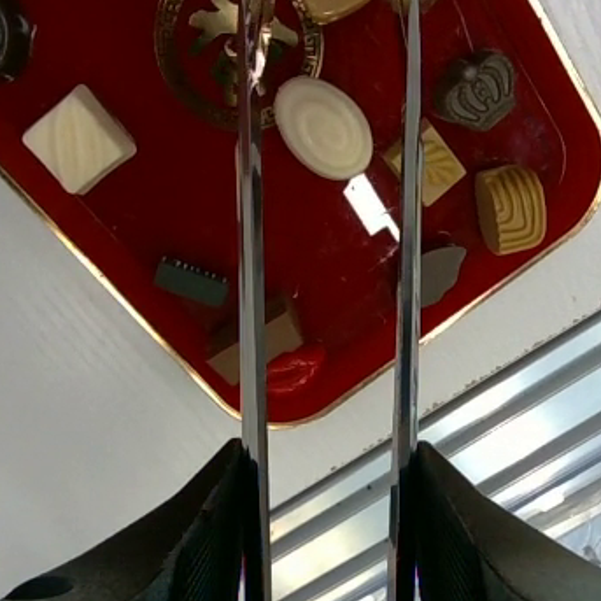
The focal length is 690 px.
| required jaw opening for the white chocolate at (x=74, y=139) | 2.6 cm |
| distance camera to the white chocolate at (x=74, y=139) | 21.8 cm |
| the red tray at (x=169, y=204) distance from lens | 24.4 cm |
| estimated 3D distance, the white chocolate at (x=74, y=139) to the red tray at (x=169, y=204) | 3.8 cm |
